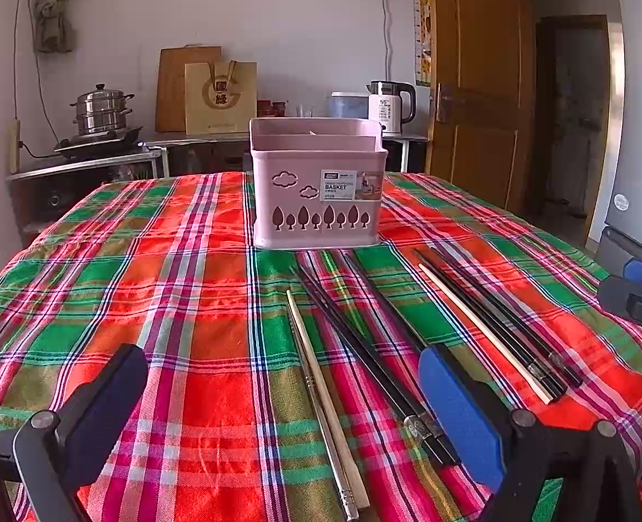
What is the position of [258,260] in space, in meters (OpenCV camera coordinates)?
(-0.064, 0.000, 0.345)

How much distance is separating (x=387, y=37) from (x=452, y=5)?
482 mm

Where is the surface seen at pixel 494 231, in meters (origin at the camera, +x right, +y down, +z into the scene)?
(0.257, -0.041, 0.454)

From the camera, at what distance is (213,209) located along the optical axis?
484 mm

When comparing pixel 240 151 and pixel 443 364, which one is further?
pixel 240 151

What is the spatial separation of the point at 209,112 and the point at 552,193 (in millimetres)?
3435

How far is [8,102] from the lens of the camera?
2.772ft

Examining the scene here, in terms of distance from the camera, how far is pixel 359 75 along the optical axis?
64.11 inches

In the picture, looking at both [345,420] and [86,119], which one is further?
[86,119]

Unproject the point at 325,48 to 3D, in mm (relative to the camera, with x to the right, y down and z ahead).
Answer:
(51, -1096, 1525)

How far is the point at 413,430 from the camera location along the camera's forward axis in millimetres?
173

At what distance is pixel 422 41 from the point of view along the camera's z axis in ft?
5.310

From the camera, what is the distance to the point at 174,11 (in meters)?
1.246

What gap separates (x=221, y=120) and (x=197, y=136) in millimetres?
141

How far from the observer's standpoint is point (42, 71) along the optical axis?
1.112 metres

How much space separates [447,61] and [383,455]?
5.218 ft

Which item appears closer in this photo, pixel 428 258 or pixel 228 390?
pixel 228 390

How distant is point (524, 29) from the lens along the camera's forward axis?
1.350 meters

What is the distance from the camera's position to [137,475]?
0.129 meters

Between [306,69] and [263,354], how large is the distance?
1.687m

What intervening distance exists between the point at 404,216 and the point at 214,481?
429 mm

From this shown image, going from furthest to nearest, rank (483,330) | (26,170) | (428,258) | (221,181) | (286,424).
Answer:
(26,170), (221,181), (428,258), (483,330), (286,424)

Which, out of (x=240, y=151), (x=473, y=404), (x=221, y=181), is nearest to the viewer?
(x=473, y=404)
